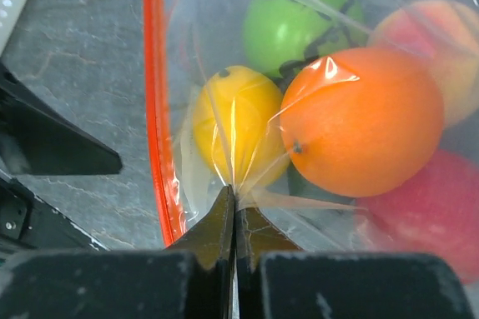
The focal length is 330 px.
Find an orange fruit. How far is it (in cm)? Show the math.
Position in the image: (362, 111)
Edge pixels: (281, 131), (443, 113)
Size in pixels = sqrt((443 - 281)^2 + (131 - 113)^2) = 163 px
Real size: about 8.8 cm
Distance from the camera = focal length * real size / size in pixels = 330 * 8.8 / 163 = 17.8 cm
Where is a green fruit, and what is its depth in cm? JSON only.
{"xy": [286, 33], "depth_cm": 22.9}
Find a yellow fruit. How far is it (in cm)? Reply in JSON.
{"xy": [242, 111], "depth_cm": 18.5}
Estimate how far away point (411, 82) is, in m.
0.169
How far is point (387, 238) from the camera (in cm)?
23.2
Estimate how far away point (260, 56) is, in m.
0.239
